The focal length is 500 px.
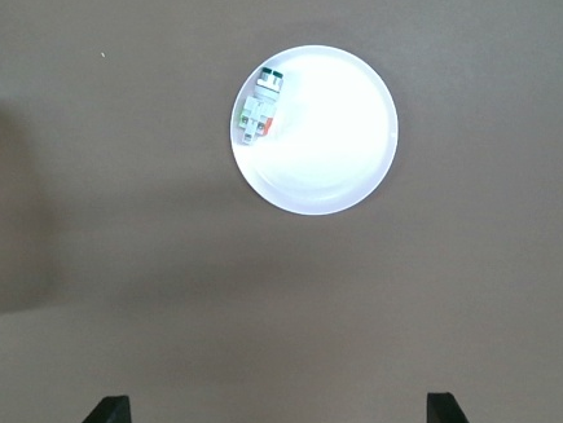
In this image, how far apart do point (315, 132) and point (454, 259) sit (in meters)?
0.222

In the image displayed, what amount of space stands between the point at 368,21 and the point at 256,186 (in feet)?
0.717

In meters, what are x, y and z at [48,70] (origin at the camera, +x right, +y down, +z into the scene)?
(-0.263, -0.160, 0.584)

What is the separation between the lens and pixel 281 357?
0.622 metres

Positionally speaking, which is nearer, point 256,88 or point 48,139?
point 256,88

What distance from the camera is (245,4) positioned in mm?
551

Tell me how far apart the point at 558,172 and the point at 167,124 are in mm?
449

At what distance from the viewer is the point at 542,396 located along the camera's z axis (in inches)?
23.63

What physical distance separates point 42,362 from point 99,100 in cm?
34.3

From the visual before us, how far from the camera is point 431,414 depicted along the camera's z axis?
0.139 m

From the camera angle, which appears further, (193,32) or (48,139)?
(48,139)

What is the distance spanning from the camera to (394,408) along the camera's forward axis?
62.1cm

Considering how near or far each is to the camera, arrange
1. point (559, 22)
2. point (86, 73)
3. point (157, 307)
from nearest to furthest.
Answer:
point (559, 22) < point (86, 73) < point (157, 307)

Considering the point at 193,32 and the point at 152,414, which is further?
the point at 152,414

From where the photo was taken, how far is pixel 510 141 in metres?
0.550

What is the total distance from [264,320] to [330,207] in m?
0.164

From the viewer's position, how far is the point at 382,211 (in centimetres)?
57.8

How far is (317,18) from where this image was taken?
0.546 meters

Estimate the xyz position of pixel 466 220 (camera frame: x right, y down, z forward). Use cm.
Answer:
(21.5, 1.1, 57.0)

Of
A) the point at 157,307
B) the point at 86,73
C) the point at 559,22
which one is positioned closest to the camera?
the point at 559,22

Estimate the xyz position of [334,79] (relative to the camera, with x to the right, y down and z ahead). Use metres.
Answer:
(0.059, -0.146, 0.553)

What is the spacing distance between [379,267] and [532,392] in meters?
0.254

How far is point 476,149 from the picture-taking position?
0.555 metres
